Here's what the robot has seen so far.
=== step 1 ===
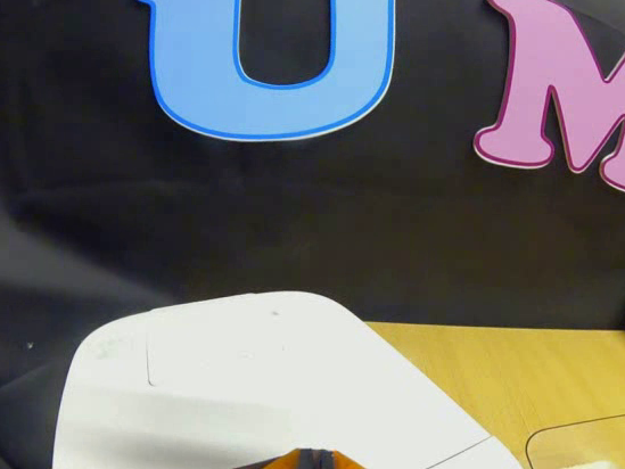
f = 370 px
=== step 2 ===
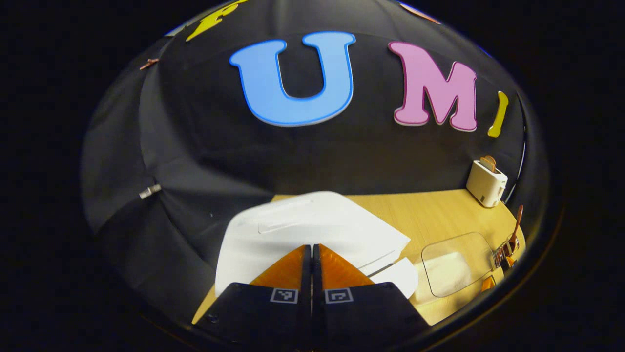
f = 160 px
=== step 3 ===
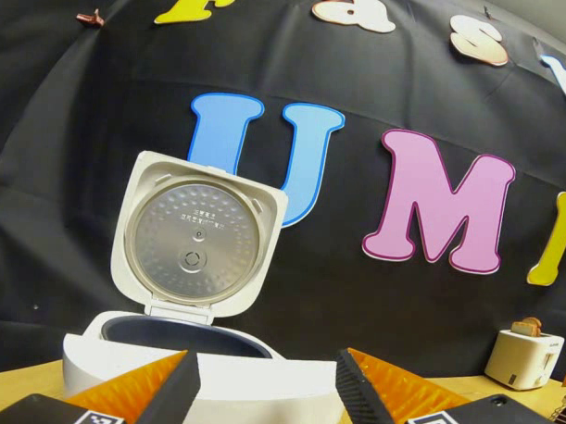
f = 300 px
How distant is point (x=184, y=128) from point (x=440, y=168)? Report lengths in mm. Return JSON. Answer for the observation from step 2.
{"estimate_mm": 981}
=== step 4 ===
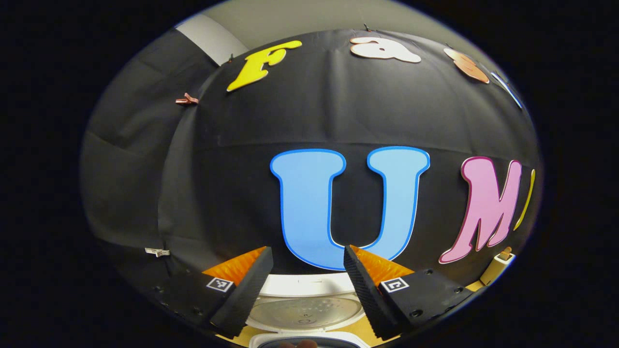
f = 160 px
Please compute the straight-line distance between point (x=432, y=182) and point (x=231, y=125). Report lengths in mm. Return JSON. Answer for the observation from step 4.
{"estimate_mm": 520}
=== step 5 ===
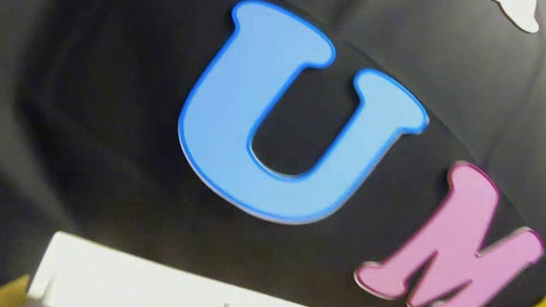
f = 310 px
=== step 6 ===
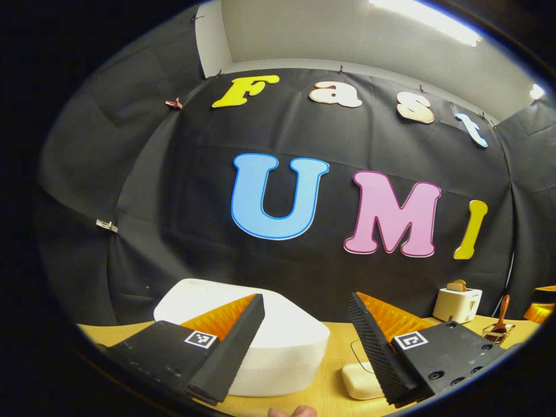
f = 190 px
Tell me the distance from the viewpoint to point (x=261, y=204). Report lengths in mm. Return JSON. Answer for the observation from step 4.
{"estimate_mm": 334}
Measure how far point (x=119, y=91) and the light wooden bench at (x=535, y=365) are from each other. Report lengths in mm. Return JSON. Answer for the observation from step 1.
{"estimate_mm": 770}
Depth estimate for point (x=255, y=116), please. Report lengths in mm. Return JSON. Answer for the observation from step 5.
{"estimate_mm": 421}
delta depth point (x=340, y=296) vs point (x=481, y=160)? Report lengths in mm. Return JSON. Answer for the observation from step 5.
{"estimate_mm": 66}
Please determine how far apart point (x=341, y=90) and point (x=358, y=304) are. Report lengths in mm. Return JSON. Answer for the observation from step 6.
{"estimate_mm": 928}
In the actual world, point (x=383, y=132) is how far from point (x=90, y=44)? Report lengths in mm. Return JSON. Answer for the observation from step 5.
{"estimate_mm": 484}
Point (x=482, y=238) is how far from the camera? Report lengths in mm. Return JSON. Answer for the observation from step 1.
{"estimate_mm": 487}
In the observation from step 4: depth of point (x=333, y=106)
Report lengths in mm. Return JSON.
{"estimate_mm": 301}
